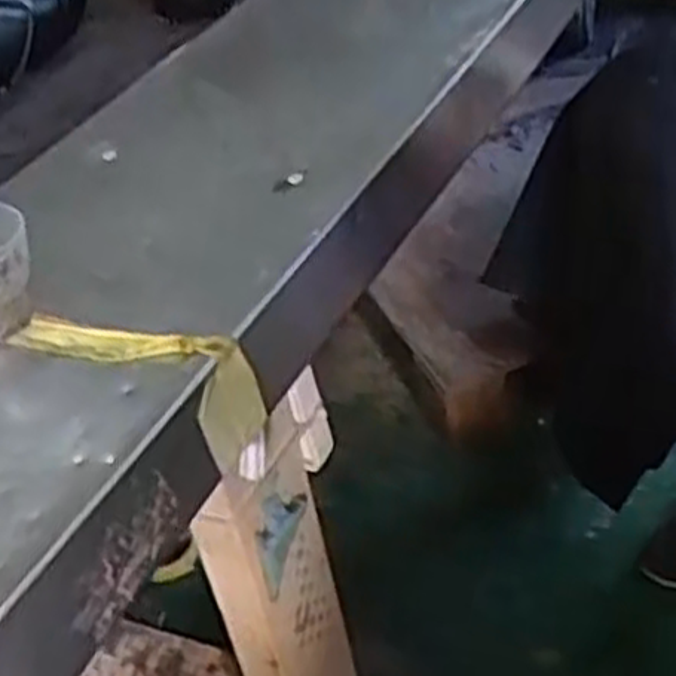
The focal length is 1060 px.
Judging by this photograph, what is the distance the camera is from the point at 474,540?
4.171 feet

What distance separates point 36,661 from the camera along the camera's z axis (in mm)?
400

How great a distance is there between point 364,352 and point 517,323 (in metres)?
0.276

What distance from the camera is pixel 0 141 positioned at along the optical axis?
82.2 cm

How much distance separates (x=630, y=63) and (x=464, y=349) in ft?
1.741

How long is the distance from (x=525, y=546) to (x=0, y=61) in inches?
30.82

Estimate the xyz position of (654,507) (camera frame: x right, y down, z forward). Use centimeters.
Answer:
(38.0, 20.3, 124.8)

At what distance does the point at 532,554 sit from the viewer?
1248 mm

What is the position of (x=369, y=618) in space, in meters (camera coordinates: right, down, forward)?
(0.035, 0.310, 1.167)

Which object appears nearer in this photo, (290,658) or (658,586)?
(290,658)

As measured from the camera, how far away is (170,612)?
4.103 feet

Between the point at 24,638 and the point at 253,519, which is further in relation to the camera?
the point at 253,519

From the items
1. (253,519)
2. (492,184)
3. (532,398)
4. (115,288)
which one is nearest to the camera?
(115,288)

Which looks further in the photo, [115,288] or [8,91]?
[8,91]

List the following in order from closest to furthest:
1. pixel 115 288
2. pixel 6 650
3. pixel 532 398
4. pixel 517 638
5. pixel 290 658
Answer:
pixel 6 650 < pixel 115 288 < pixel 290 658 < pixel 517 638 < pixel 532 398

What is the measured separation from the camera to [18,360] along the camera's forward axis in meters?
0.527

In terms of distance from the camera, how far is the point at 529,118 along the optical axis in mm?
1838

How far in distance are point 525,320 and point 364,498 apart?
336 millimetres

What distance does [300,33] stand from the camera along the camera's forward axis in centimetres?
85.7

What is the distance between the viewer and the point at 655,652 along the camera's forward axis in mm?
1125

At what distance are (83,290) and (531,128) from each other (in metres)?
1.399

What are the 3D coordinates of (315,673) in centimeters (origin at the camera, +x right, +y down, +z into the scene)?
(-1.9, 28.8, 90.9)

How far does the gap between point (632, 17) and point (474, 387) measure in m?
1.299
